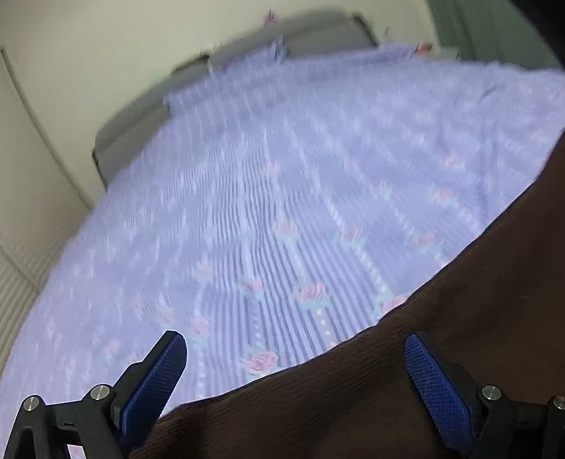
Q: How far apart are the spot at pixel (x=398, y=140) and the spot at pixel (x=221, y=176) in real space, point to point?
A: I'd say 12.0 inches.
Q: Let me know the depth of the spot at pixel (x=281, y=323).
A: I'd say 8.0 inches.
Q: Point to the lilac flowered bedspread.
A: (x=275, y=182)
